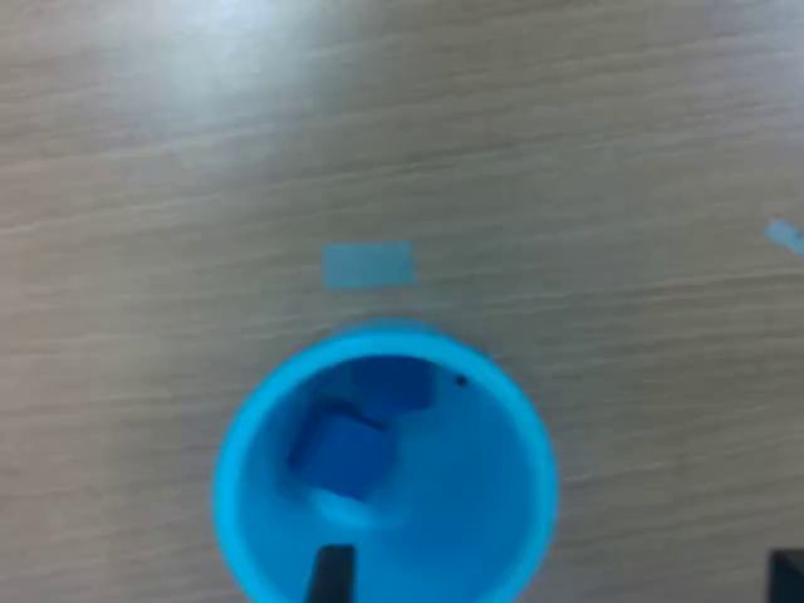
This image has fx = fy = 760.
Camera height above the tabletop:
286 mm
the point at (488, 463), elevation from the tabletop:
24 mm
